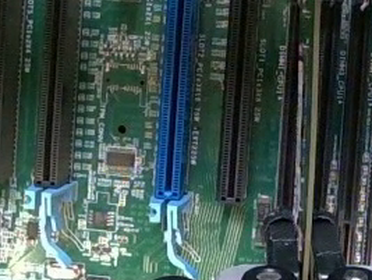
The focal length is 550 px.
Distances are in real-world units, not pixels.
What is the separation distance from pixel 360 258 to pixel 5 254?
12.2 cm

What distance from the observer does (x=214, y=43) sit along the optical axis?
0.601ft

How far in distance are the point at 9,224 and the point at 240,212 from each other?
8.1cm

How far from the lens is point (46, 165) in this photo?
0.189 metres

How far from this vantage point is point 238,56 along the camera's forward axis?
0.574ft

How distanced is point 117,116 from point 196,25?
1.62 inches

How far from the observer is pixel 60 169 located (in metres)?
0.191

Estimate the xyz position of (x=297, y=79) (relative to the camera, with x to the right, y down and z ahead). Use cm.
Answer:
(3.7, -2.0, 17.7)

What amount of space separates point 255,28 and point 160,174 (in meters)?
0.057

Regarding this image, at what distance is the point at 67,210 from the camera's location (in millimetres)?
199

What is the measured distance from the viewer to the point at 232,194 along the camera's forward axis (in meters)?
0.181

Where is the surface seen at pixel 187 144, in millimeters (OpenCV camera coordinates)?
(1, 1, 186)

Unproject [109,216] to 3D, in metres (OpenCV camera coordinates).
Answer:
(-0.026, 0.026, 0.197)

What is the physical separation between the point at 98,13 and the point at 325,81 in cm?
8.1

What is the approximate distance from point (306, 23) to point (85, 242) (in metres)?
0.107

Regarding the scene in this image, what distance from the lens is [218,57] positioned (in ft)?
0.602

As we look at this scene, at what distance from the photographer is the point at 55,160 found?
0.188m

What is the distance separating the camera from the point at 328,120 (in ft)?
0.578
